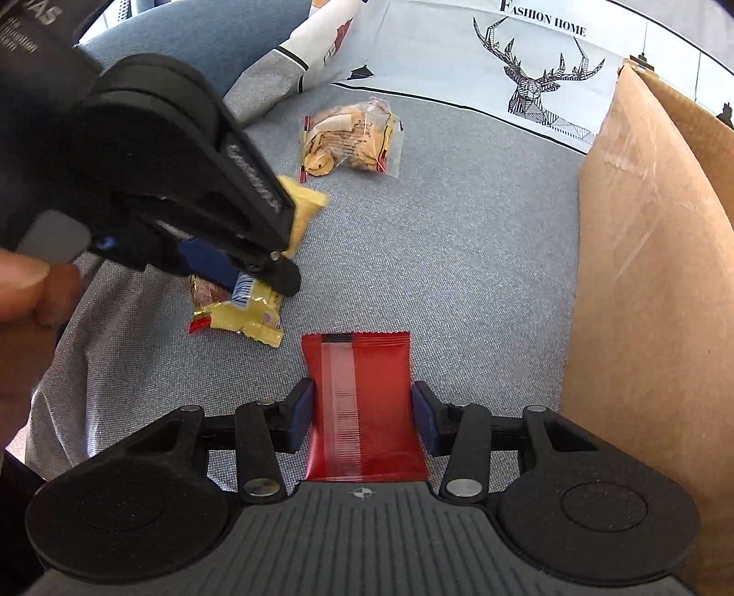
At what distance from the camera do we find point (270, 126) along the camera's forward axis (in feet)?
1.01

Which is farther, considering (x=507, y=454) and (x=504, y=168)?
(x=504, y=168)

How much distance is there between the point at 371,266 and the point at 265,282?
0.07m

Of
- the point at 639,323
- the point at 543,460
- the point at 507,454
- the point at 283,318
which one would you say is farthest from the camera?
the point at 283,318

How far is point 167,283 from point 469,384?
0.633 feet

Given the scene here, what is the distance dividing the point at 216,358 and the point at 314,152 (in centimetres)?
17.9

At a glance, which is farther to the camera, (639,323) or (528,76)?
(528,76)

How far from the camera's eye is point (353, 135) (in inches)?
9.47

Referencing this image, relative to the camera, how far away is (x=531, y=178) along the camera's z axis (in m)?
0.26

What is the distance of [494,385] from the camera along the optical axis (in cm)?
16.8

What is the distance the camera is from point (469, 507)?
51 millimetres

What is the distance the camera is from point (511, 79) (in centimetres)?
35.3

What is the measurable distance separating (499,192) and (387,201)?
0.09 metres

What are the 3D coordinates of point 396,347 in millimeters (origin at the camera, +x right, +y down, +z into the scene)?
(14, 16, 138)

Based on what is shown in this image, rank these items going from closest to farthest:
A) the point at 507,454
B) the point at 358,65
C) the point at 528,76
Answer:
the point at 507,454
the point at 528,76
the point at 358,65

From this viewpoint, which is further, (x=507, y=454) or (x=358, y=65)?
(x=358, y=65)

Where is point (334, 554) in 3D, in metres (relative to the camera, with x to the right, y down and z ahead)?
(-0.004, 0.037, 0.042)

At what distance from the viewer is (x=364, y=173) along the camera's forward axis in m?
0.26

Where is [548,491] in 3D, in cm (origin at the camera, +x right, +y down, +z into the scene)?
(3.5, 3.5, 5.1)

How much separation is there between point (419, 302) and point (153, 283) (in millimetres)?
165

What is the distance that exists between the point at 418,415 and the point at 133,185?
4.63 inches

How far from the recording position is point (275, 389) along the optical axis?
0.553ft

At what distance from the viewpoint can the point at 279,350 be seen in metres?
0.18
